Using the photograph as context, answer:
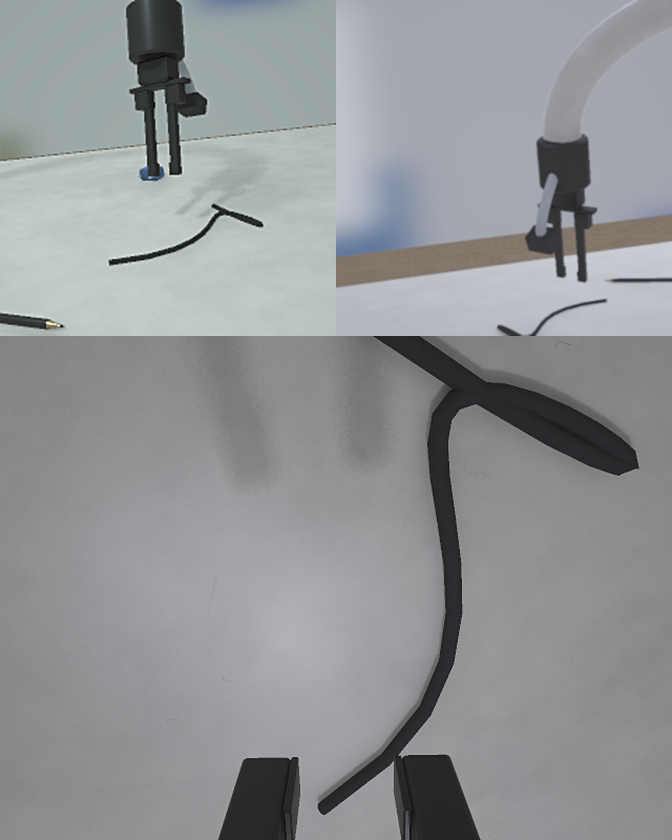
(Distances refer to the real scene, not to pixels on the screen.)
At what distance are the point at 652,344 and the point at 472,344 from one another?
5.7 cm

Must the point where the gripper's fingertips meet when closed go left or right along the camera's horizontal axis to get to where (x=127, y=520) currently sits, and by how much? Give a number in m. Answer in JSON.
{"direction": "left", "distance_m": 0.068}

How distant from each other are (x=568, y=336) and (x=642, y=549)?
0.087 meters

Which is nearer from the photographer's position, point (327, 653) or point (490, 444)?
point (490, 444)

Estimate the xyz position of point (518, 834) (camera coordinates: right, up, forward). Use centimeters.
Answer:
(10.7, -14.6, 25.8)

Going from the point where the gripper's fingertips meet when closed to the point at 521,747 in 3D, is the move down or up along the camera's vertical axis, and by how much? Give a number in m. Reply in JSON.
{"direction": "down", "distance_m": 0.037}

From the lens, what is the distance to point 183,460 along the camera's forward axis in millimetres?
130

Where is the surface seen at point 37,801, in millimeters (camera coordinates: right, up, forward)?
(-131, -94, 192)

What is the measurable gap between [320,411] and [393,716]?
0.432 feet

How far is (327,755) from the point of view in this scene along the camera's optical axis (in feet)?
0.663

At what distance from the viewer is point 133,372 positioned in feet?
0.387

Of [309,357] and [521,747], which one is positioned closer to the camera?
[309,357]

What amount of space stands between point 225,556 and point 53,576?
0.056 m

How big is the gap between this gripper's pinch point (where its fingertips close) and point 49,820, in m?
0.177

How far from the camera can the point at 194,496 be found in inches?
5.36

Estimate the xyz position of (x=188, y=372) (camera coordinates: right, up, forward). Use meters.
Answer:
(-0.040, 0.059, 0.119)

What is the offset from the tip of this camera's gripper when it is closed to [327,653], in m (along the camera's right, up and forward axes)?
(-0.006, 0.017, 0.072)

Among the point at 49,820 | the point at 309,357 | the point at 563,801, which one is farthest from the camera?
the point at 563,801

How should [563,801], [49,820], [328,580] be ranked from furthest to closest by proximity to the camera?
1. [563,801]
2. [49,820]
3. [328,580]

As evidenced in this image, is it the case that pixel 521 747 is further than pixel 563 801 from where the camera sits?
No

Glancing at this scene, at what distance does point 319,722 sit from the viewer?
0.627 ft

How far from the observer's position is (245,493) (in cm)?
13.8

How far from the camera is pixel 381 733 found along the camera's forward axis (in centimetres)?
20.0

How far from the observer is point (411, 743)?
0.674 ft

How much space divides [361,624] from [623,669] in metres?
0.128

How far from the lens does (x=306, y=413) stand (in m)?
0.129
